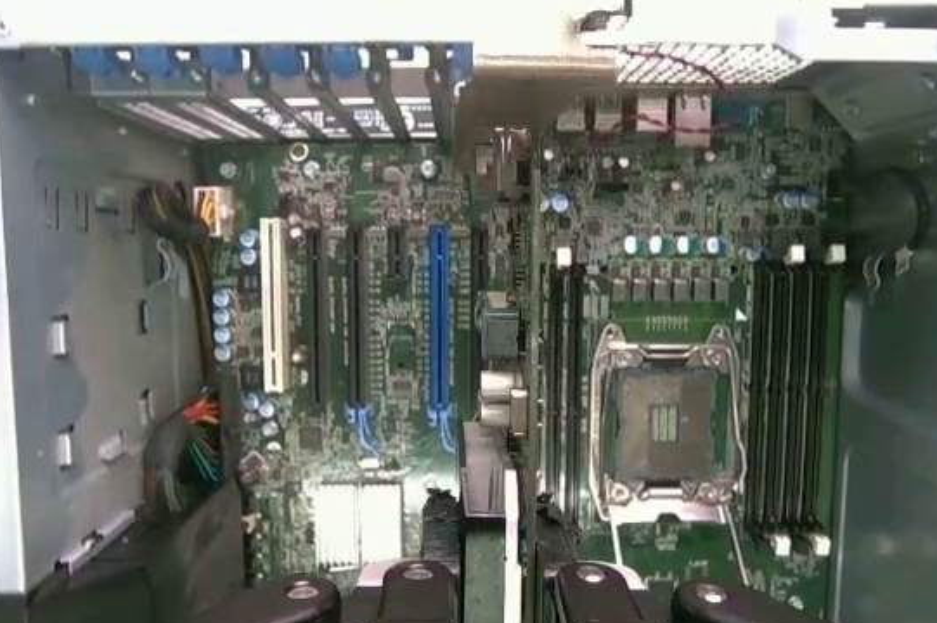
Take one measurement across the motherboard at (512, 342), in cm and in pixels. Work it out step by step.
True span ≈ 31.7 cm
Endpoints: (214, 329), (839, 357)
Span in pixels = √((839 - 214)² + (357 - 329)²) = 626 px
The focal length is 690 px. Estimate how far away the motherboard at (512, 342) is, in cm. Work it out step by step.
Depth = focal length × true span / span in pixels = 690 × 31.7 / 626 = 34.9 cm
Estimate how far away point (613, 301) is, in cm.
34.6
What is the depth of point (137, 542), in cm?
25.3
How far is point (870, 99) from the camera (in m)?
0.26
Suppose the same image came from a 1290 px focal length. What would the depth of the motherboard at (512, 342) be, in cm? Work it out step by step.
Depth = focal length × true span / span in pixels = 1290 × 31.7 / 626 = 65.3 cm
